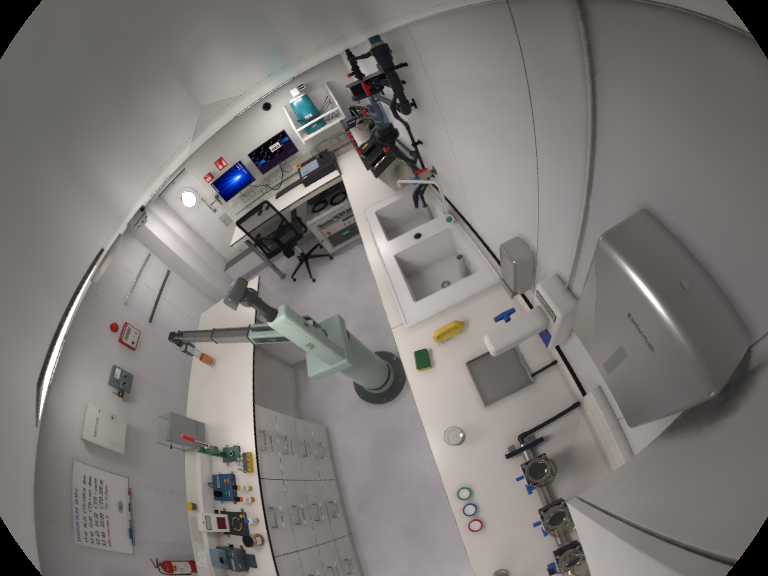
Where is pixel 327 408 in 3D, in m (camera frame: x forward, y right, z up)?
(2.258, -0.516, -1.101)

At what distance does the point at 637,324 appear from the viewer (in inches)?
10.40

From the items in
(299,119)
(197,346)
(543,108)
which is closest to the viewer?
(543,108)

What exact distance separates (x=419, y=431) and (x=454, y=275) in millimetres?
1201

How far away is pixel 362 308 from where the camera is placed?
2767 mm

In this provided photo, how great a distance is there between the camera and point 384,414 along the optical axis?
203.7 centimetres

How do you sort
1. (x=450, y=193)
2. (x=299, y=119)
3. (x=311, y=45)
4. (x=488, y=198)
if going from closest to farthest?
(x=311, y=45)
(x=488, y=198)
(x=450, y=193)
(x=299, y=119)

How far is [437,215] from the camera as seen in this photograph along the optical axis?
6.115ft

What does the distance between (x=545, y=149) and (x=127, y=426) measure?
358.9 cm

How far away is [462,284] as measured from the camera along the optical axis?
1.351 metres

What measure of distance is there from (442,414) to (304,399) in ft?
5.892

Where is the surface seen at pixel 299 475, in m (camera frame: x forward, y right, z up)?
(1.454, -0.572, -1.268)

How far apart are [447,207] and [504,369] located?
3.258ft

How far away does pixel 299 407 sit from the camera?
2370 mm

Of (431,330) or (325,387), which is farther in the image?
(325,387)

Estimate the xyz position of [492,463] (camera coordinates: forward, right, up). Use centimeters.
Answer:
(83.5, 42.2, -68.3)

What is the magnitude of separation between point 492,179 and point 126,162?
99.2 centimetres

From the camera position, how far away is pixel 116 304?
2.028 meters

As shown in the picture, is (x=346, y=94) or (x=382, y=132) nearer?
(x=382, y=132)

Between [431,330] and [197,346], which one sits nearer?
[431,330]

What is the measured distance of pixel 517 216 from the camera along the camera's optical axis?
2.683ft

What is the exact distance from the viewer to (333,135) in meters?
2.887

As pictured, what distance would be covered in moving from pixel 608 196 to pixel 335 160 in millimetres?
2981
